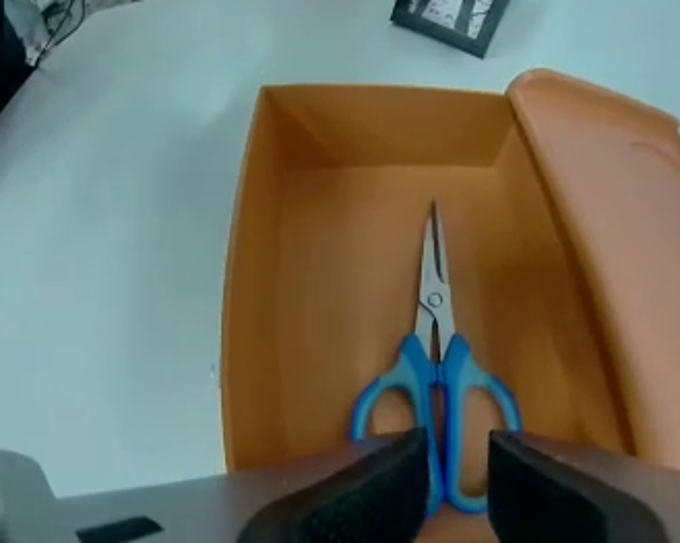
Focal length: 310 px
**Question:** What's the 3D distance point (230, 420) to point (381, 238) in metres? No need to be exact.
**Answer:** 0.11 meters

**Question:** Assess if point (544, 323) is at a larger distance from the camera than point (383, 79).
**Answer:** no

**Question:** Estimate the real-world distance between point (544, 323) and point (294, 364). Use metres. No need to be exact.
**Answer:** 0.13 meters

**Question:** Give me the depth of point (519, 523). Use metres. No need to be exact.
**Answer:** 0.07 meters

